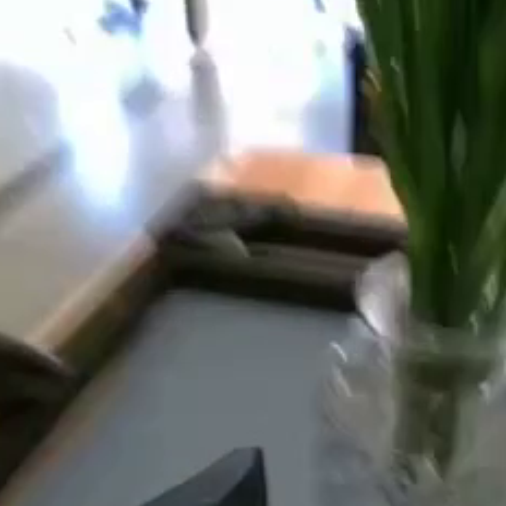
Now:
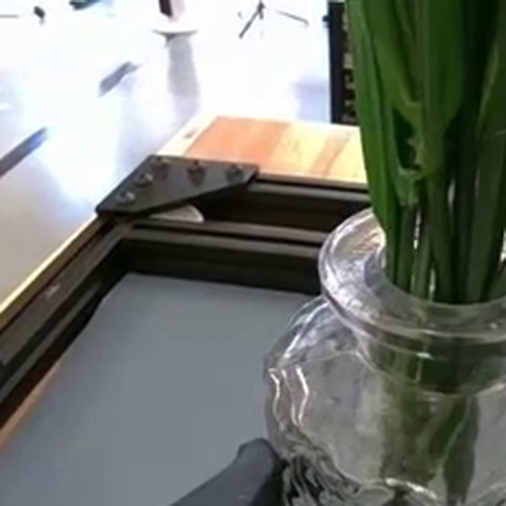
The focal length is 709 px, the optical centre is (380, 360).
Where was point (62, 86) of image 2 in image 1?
[91, 103]
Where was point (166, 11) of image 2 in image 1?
[192, 31]
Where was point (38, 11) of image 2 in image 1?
[67, 32]
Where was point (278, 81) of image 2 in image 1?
[299, 102]
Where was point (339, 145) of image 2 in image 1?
[363, 178]
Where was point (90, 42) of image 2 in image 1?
[118, 61]
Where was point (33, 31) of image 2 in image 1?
[63, 50]
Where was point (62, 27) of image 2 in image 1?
[90, 46]
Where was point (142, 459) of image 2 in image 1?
[190, 447]
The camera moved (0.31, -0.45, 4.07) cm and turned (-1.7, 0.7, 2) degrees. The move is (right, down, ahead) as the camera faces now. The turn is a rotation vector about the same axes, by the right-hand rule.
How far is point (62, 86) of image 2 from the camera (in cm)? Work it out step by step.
Same point in image 1: (91, 103)
Lens distortion: small
Corrected for the turn = (91, 103) rotated by (1.7, -0.7, -2) degrees = (68, 88)
Shift in x = 68 - 62 = 6 px, too small to triangulate
Depth by eye ~ 278.7 cm
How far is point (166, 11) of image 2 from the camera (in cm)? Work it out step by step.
Same point in image 1: (192, 31)
Lens distortion: small
Corrected for the turn = (192, 31) rotated by (1.7, -0.7, -2) degrees = (168, 11)
Shift in x = 168 - 166 = 2 px, too small to triangulate
Depth by eye ~ 330.5 cm
